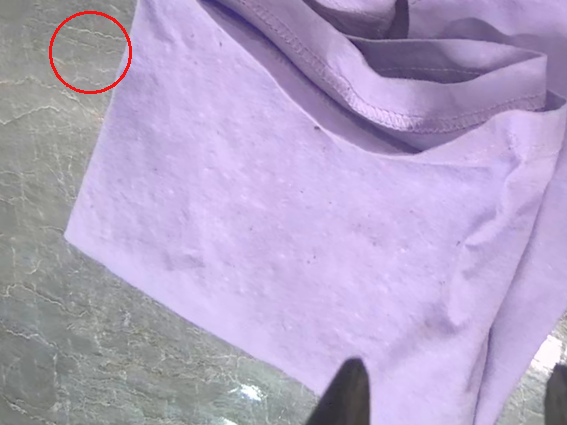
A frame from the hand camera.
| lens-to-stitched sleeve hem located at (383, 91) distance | 0.228 metres. |
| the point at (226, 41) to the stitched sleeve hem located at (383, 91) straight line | 0.097 metres. |
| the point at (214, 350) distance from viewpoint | 0.361 metres. |
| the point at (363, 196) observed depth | 0.266 metres. |
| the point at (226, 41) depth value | 0.281 metres. |
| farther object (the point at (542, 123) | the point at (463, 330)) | The point at (463, 330). |
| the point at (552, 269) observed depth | 0.224 metres. |
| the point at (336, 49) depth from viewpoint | 0.240 metres. |
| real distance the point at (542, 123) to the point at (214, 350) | 0.247 metres. |
